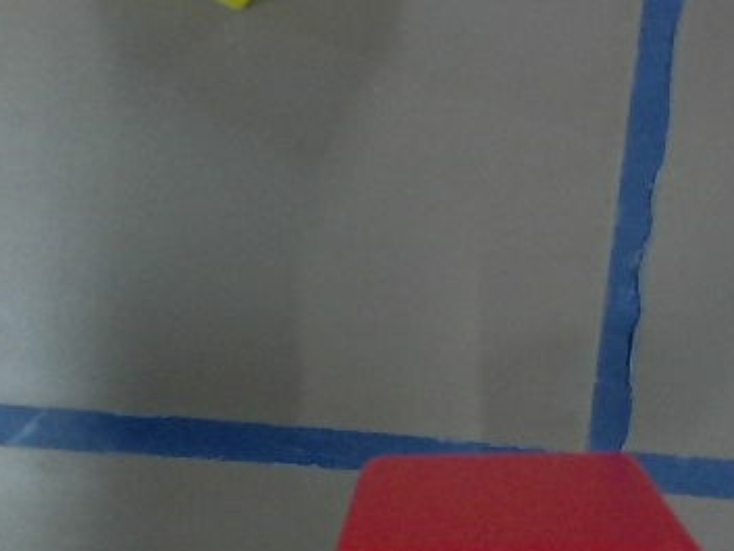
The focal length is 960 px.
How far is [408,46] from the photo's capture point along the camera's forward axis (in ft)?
0.727

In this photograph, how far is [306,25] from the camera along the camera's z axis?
0.727ft

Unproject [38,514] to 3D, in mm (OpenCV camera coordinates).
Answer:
(-79, 58, 237)

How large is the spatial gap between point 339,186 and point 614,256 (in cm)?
6.7

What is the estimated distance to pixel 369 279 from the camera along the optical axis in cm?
22.8

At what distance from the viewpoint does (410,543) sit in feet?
0.444

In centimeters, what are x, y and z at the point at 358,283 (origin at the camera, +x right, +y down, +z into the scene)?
(-0.2, 0.2, 22.8)

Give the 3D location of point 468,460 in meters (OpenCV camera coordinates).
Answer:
(0.018, 0.034, 0.173)

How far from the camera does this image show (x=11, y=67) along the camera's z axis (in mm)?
225

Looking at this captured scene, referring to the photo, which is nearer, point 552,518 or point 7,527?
point 552,518

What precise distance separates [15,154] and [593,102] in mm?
134

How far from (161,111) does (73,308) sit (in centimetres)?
5.1

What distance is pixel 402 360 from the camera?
0.230 meters

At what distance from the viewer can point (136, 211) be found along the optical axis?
228 mm

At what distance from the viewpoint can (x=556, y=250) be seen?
0.226 m

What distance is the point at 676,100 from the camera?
221 mm

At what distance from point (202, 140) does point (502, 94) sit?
7.0 cm

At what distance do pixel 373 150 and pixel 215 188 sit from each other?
38 mm

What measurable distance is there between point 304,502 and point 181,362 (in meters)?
0.045

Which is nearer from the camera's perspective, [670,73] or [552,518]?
[552,518]
